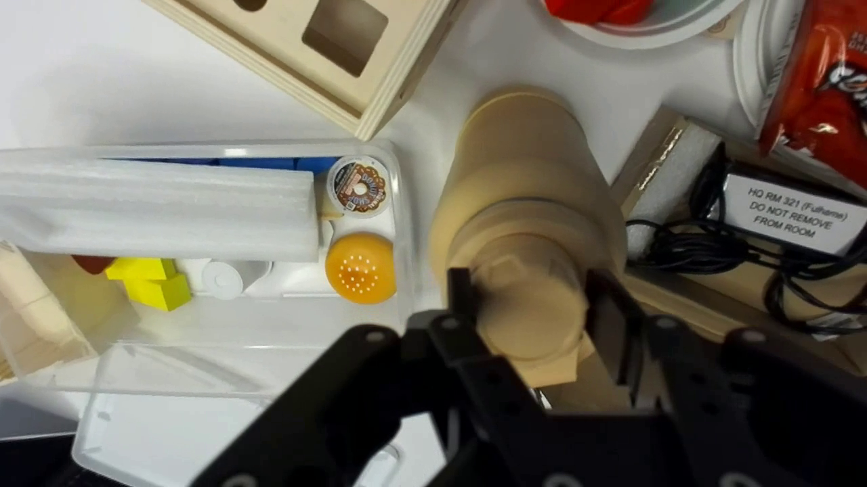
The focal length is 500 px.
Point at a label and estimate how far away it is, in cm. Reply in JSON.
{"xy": [808, 220], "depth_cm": 36.9}
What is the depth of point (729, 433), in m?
0.081
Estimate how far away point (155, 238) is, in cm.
38.3
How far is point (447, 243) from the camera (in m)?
0.198
